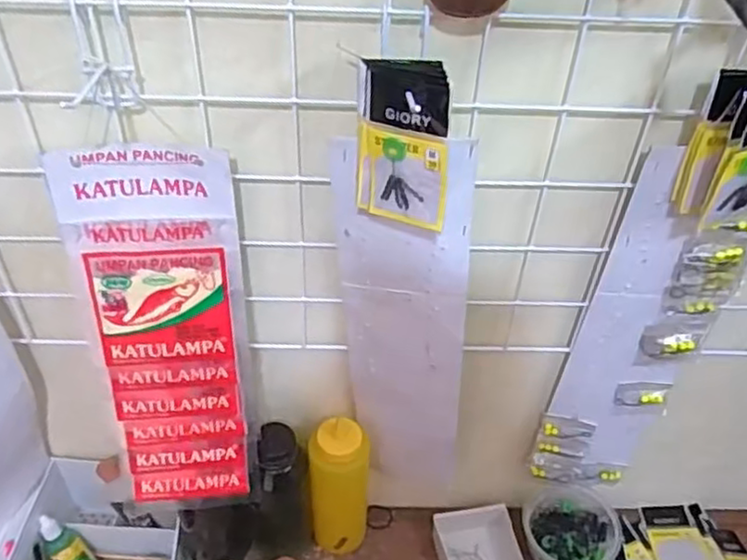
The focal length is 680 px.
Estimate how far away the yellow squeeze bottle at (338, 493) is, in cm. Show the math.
Endpoints: (338, 417), (338, 554)
Physical span ≈ 14.2 cm
Span in pixels = 554 - 417 = 137 px
Distance from the camera = focal length × physical span / span in pixels = 680 × 14.2 / 137 = 70.5 cm
